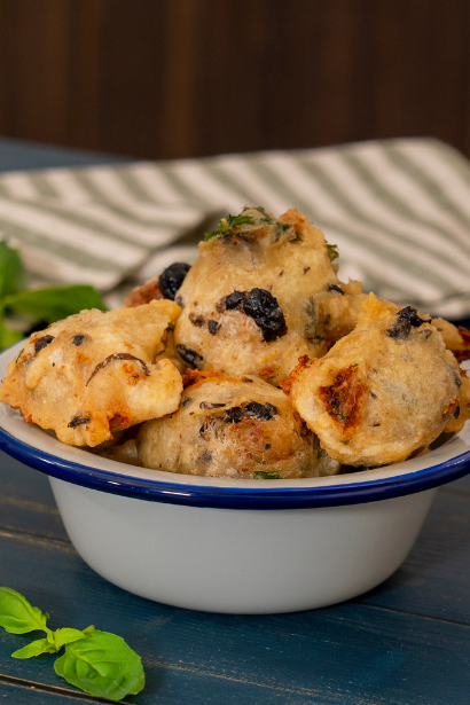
Relative to the camera, the surface at (242, 286) sits at a depth of 17.6 inches.
By my estimate, the fried dough ball at (232, 432) is 16.2 inches from the camera.
The range from the camera to the green leaf on table at (36, 649) is 16.2 inches.
The camera is separated from the surface at (175, 274) by 19.3 inches.
